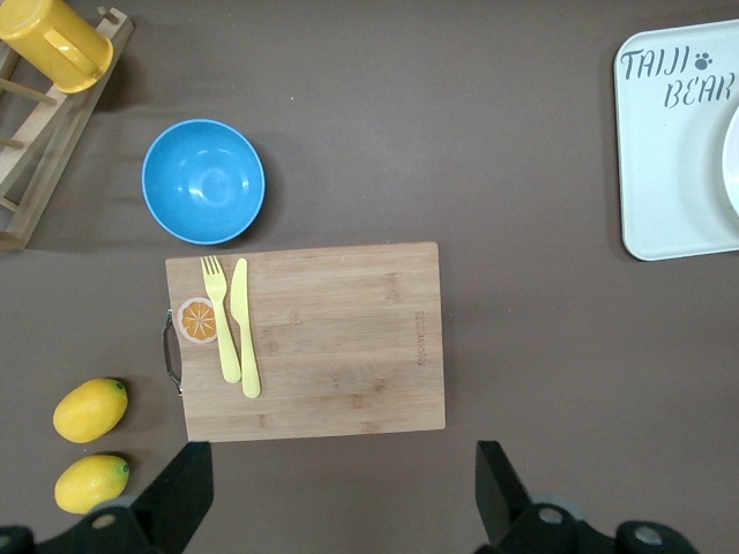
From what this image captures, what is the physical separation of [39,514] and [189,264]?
0.401 metres

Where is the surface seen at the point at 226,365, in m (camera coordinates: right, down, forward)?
(-0.180, 0.102, 0.549)

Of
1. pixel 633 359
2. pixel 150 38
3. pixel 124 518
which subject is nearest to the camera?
pixel 124 518

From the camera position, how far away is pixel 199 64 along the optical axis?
520mm

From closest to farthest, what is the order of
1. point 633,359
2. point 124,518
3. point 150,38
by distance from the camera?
point 124,518, point 150,38, point 633,359

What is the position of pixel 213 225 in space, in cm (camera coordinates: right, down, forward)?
(-18.7, -6.6, 52.2)

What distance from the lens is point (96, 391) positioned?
0.531 m

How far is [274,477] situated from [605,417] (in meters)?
0.440

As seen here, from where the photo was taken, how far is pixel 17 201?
53.2 cm

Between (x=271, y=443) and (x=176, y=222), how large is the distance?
0.303 meters

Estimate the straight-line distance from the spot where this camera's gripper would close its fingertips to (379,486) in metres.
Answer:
0.472

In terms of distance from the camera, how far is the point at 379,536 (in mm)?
597

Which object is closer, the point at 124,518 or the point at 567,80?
the point at 124,518

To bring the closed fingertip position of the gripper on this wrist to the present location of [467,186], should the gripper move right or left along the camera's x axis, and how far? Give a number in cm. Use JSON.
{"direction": "right", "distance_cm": 12.4}

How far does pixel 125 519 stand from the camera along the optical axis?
10.4cm

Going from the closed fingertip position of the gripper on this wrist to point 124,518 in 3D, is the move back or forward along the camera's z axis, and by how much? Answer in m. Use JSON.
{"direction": "back", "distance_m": 0.059}

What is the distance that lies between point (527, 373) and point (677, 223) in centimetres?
26.0

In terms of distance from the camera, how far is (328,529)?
0.595m

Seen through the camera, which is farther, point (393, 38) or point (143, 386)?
point (143, 386)

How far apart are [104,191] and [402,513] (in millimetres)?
558

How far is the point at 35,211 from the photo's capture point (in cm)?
52.4

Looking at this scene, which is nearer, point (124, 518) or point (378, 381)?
point (124, 518)

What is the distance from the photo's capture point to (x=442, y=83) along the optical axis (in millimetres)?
525

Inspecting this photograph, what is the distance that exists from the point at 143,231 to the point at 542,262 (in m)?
0.491

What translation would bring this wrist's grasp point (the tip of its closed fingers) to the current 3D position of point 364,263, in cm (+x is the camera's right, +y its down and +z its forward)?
(0.0, -8.4, 37.4)

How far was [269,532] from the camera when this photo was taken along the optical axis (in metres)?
0.596

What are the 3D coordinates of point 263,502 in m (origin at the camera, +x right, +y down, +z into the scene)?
(-0.145, 0.293, 0.590)
